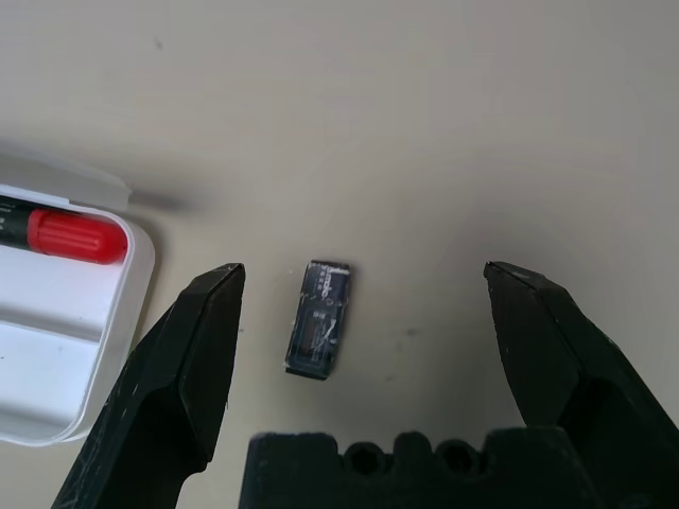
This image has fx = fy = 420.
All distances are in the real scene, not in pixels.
| the spot at <646, 348> distance from the spot at <33, 344> | 24 centimeters |
| far object the spot at <646, 348> vs the spot at <616, 458> | the spot at <646, 348> |
| distance camera to the spot at <631, 209> | 17 centimeters |
| depth to the spot at <148, 232> | 18 centimeters |
| depth at the spot at <33, 344> | 16 centimeters |
| the spot at <620, 337> camera distance | 16 centimeters |
